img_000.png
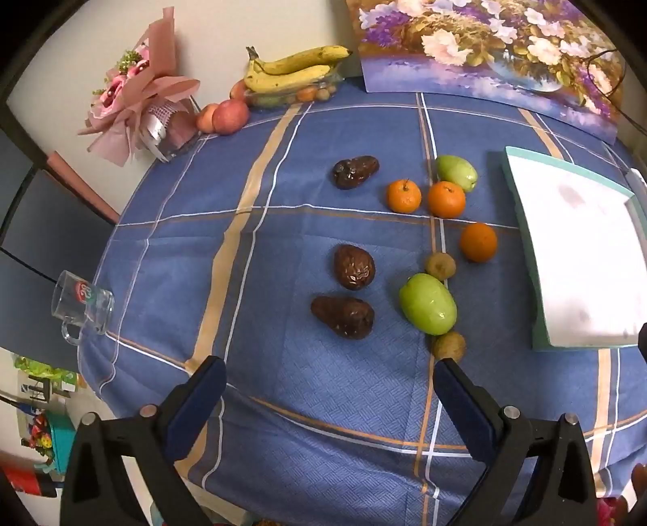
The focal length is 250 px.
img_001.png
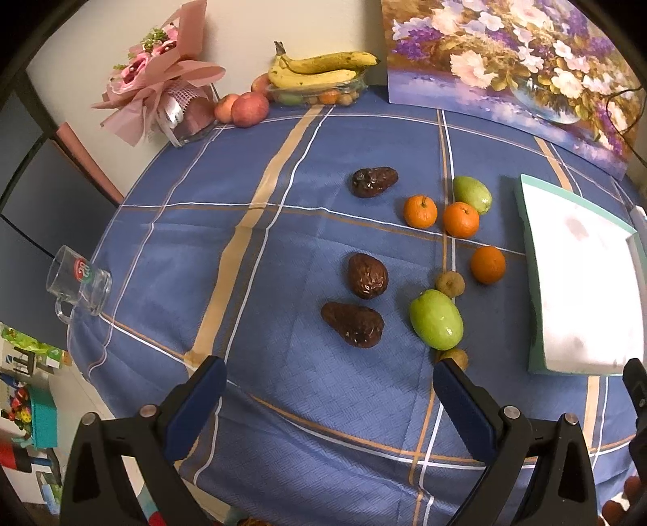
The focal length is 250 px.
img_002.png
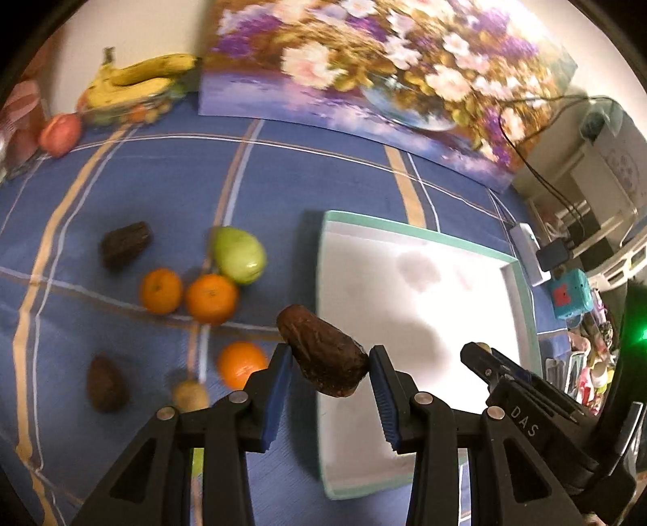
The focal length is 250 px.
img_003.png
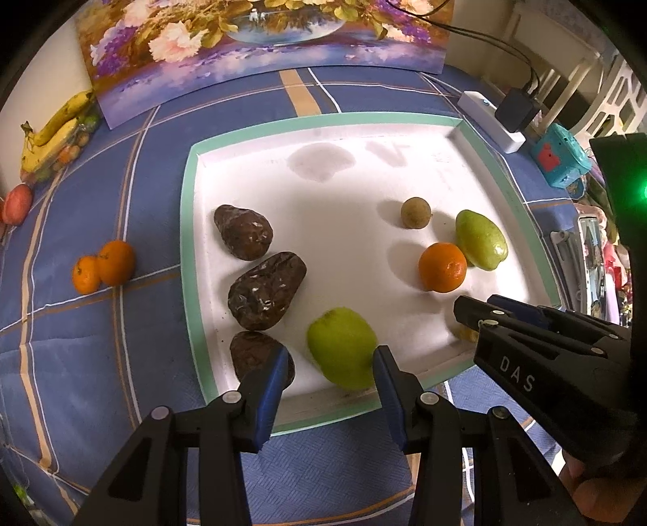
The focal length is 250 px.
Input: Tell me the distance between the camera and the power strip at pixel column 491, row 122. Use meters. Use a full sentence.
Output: The depth at the power strip at pixel column 491, row 122 is 0.239 meters.
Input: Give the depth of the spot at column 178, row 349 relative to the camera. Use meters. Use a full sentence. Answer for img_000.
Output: The estimated depth of the spot at column 178, row 349 from the camera is 0.239 meters.
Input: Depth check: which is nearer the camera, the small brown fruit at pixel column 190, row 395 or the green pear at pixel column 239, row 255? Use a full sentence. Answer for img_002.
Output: Of the small brown fruit at pixel column 190, row 395 and the green pear at pixel column 239, row 255, the lower depth value goes to the small brown fruit.
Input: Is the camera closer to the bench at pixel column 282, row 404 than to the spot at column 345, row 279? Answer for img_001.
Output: yep
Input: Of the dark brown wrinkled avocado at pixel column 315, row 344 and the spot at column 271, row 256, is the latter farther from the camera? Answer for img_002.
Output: yep
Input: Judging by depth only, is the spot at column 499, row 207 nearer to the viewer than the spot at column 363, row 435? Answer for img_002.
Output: nope
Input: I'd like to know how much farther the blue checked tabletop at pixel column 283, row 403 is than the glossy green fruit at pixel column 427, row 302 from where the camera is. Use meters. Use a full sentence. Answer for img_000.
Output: From the viewpoint, the blue checked tabletop at pixel column 283, row 403 is farther than the glossy green fruit at pixel column 427, row 302 by approximately 0.027 meters.
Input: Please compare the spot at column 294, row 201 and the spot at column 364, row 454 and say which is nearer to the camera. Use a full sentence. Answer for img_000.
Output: Comparing how far the spot at column 294, row 201 and the spot at column 364, row 454 are from the camera, the nearer is the spot at column 364, row 454.
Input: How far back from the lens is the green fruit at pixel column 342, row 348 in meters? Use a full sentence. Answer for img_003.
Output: The green fruit at pixel column 342, row 348 is at a depth of 0.118 meters.
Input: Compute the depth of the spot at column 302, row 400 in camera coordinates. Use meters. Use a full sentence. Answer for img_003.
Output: The depth at the spot at column 302, row 400 is 0.148 meters.
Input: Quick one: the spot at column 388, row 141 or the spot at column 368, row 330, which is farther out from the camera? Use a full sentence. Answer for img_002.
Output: Out of the spot at column 368, row 330 and the spot at column 388, row 141, the one further from the camera is the spot at column 388, row 141.
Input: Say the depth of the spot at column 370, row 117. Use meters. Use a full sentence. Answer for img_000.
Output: The distance between the lens and the spot at column 370, row 117 is 0.306 meters.
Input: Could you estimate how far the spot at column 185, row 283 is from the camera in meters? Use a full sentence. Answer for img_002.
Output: The distance between the lens and the spot at column 185, row 283 is 0.180 meters.
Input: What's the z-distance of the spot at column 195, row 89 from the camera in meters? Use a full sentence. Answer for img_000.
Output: The spot at column 195, row 89 is at a depth of 0.275 meters.
